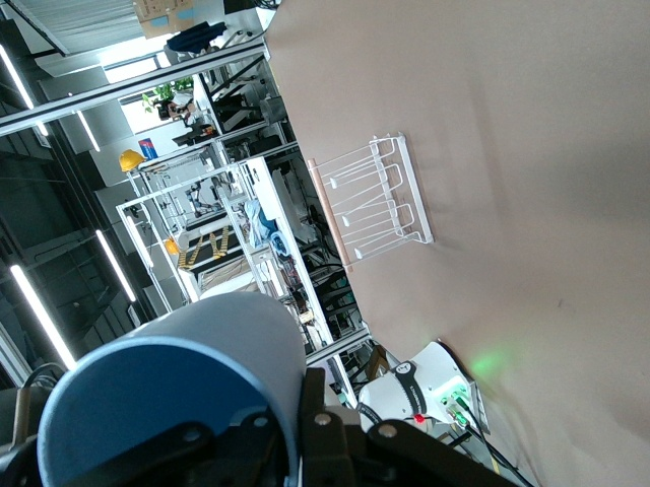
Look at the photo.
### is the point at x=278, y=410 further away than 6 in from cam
No.

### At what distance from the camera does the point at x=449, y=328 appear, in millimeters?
Around 915 mm.

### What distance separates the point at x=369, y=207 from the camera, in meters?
Around 0.960 m.

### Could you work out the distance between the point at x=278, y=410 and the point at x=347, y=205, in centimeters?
Around 91.1 cm.

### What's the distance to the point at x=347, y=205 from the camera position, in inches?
Around 39.9 in.

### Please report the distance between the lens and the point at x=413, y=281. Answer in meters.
Around 0.996 m.

